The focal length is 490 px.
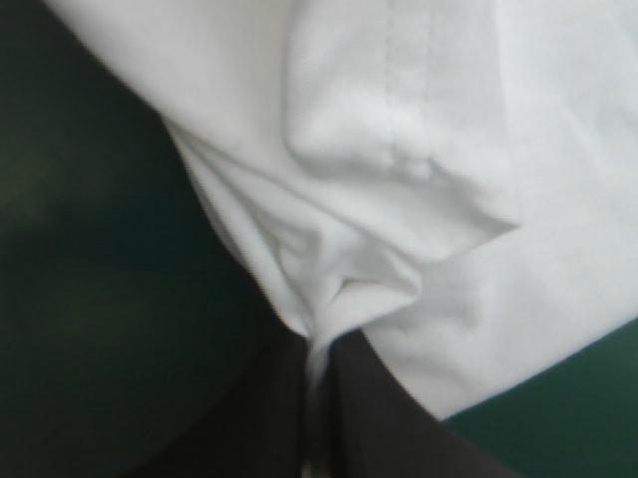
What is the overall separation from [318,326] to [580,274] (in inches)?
2.55

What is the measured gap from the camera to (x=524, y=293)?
4.53 inches

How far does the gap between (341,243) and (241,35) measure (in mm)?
42

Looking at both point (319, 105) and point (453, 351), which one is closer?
point (319, 105)

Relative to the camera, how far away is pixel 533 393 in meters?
0.13

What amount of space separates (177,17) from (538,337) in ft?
0.34

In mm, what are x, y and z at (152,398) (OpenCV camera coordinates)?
(-38, 43, 116)

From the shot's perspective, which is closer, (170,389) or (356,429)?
(356,429)

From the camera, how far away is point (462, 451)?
6.4 centimetres

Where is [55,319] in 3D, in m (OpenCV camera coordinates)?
(-0.055, 0.022, 0.106)

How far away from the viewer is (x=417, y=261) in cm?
9.9

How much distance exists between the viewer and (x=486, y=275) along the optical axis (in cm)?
11.2

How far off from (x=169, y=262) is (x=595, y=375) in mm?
114

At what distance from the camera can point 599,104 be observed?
108 mm

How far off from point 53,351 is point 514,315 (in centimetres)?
10.4

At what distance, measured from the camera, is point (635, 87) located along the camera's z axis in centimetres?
10.7

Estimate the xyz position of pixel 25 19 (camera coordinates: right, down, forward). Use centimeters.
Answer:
(-5.1, -3.5, 8.8)

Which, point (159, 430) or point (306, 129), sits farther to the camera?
point (159, 430)

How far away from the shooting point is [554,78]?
0.10 m

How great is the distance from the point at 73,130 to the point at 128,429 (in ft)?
0.23

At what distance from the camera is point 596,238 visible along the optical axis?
11.6 cm
